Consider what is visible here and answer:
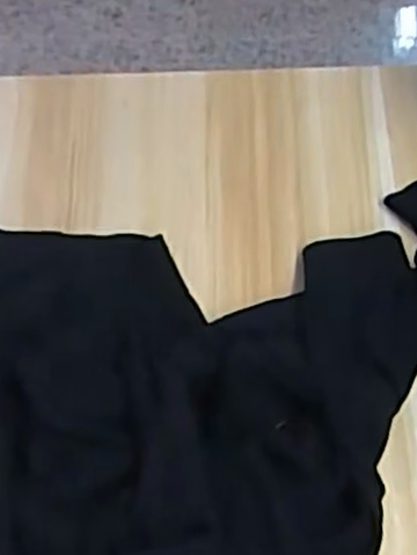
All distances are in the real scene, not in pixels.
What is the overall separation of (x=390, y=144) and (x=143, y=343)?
0.285 meters

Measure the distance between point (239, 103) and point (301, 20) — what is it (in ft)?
3.913

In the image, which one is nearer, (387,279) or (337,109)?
(387,279)

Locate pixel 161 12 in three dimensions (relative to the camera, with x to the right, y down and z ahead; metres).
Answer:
(-0.102, -0.586, 1.901)

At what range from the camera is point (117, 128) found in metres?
0.749

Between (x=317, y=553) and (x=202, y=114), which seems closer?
(x=317, y=553)

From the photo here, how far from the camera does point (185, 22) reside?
6.218 ft

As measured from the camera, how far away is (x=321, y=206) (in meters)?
0.667

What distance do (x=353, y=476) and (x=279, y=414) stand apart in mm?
66

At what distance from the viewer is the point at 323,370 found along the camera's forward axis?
0.576 metres

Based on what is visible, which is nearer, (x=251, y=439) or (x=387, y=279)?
(x=251, y=439)

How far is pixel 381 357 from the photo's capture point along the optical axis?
587 mm

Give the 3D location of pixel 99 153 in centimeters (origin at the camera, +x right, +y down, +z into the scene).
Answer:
(-9.5, -10.8, 74.4)

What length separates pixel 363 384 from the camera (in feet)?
1.892

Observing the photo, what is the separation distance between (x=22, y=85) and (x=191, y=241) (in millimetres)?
229

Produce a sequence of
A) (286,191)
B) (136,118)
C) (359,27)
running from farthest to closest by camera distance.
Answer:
1. (359,27)
2. (136,118)
3. (286,191)

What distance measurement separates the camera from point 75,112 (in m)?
0.754

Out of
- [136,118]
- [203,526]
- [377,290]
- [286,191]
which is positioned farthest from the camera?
[136,118]

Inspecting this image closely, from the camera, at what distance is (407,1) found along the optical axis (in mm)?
1895

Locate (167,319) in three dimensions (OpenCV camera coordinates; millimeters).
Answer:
(-30, 31, 611)

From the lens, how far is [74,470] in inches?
20.07

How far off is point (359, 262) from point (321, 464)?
0.165 meters

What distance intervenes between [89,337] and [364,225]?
233 mm
